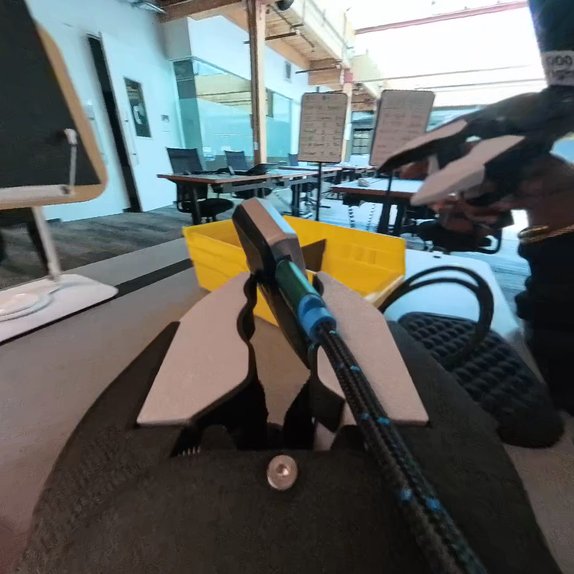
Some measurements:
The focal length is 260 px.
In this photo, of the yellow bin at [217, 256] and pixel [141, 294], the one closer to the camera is the yellow bin at [217, 256].
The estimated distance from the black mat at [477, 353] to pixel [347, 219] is 169.8 inches.
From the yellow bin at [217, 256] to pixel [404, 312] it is 11.6 inches.
